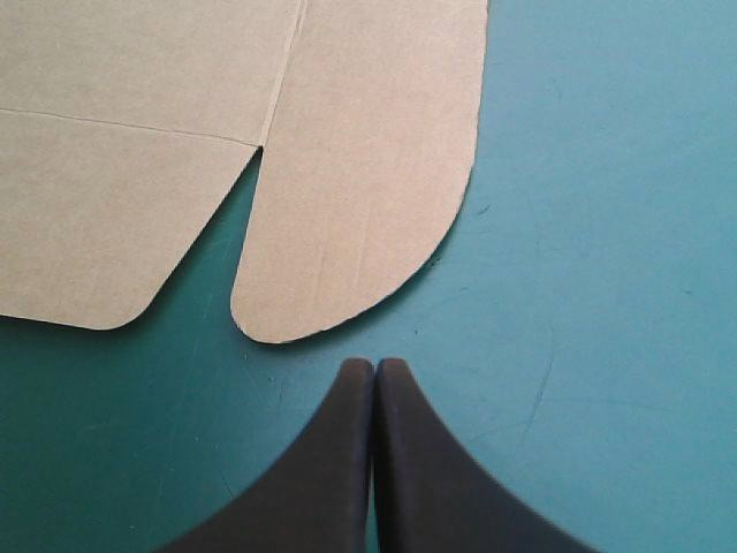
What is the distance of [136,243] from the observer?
0.841 feet

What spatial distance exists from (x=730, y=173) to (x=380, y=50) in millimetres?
168

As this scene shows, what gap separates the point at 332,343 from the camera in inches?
9.03

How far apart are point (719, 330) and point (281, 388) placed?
6.81 inches

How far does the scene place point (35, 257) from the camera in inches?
10.20

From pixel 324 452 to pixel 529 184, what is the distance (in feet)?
0.651

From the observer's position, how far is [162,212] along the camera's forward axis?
25.5 centimetres

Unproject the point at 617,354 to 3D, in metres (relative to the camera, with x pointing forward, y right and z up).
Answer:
(0.224, 0.098, -0.041)

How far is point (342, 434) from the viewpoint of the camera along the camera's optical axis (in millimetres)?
87

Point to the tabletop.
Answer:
(600,232)

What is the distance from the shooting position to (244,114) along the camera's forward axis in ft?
0.885

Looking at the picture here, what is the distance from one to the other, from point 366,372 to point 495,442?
0.126 meters

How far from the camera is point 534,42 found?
0.935ft

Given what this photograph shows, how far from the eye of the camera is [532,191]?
254 millimetres

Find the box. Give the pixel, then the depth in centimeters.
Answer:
(346, 173), 26.2 centimeters

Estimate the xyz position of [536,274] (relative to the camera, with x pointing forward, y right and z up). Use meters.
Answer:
(0.239, 0.071, -0.010)
